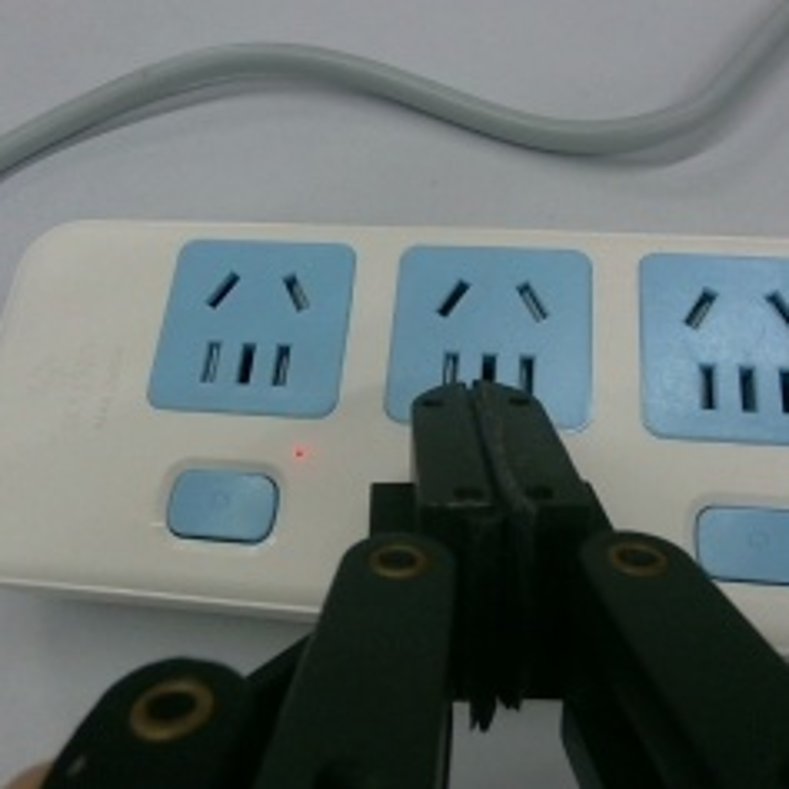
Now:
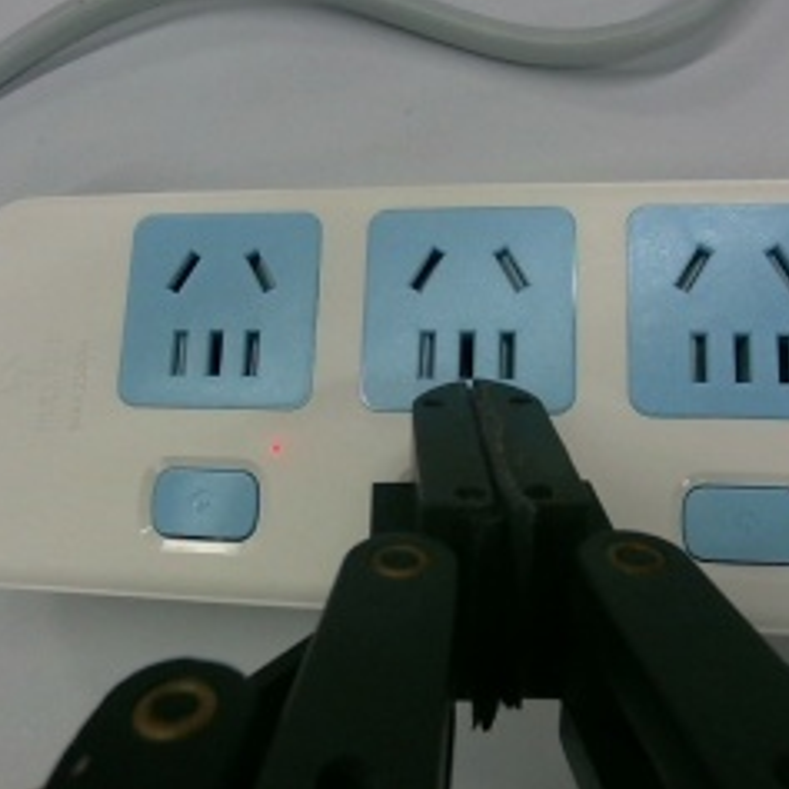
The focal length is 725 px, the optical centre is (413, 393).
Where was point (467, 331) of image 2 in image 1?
[490, 354]
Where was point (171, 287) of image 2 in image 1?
[209, 303]
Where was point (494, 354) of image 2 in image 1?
[514, 376]
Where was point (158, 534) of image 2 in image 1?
[171, 533]
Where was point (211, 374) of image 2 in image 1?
[240, 382]
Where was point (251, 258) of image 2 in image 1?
[288, 280]
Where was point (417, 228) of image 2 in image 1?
[446, 262]
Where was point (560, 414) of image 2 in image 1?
[576, 431]
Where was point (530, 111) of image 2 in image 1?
[545, 189]
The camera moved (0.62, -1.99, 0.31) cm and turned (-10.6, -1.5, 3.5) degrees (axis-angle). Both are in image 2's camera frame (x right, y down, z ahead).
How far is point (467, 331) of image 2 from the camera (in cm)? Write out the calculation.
Match in image 1: (490, 354)
Lens distortion: small
With the camera's turn undone = (490, 354) rotated by (10.6, 1.5, -3.5) degrees = (505, 211)
Shift in y = 211 − 331 = -120 px
Pixels from centre = 211 − 393 = -182 px
Depth = (focal length × move down − pixels from centre × move ahead) / shift = (725 × (-1.99) − (-182) × 0.31) / (-120) = (-1442.75 − (-56.42)) / (-120) = -1386.33 / (-120) = 11.6 cm
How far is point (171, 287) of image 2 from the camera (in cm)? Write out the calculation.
Match in image 1: (209, 303)
Lens distortion: small
With the camera's turn undone = (209, 303) rotated by (10.6, 1.5, -3.5) degrees = (212, 176)
Shift in y = 176 − 287 = -111 px
Pixels from centre = 176 − 393 = -217 px
Depth = (focal length × move down − pixels from centre × move ahead) / shift = (725 × (-1.99) − (-217) × 0.31) / (-111) = (-1442.75 − (-67.27)) / (-111) = -1375.48 / (-111) = 12.4 cm
